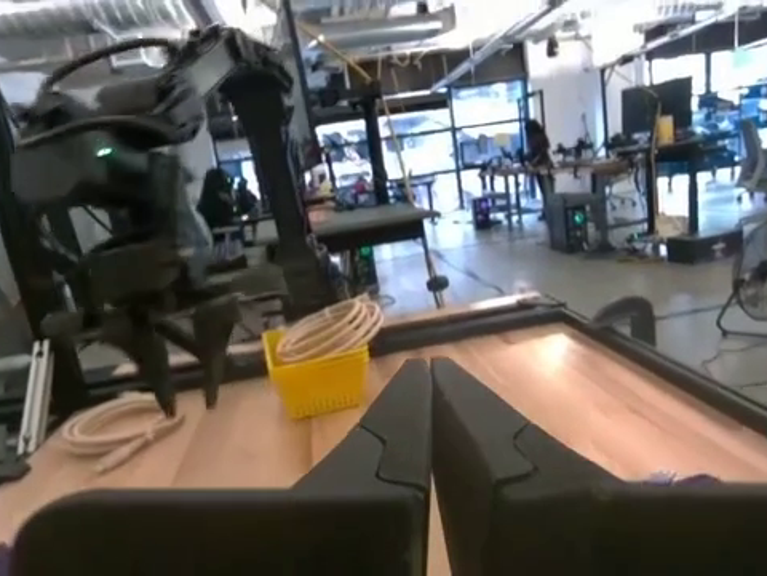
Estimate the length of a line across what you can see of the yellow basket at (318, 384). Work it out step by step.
Real size ≈ 10.9 cm
Opposite edges: (270, 374), (366, 374)
Size in pixels = 366 - 270 = 96 px
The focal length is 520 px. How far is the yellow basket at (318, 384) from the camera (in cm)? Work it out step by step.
Distance = focal length · real size / size in pixels = 520 · 10.9 / 96 = 59.0 cm
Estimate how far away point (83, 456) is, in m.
0.591
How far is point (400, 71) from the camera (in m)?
5.253
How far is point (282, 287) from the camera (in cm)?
40.3
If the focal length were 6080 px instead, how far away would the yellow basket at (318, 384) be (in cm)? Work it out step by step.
Distance = focal length · real size / size in pixels = 6080 · 10.9 / 96 = 690.3 cm
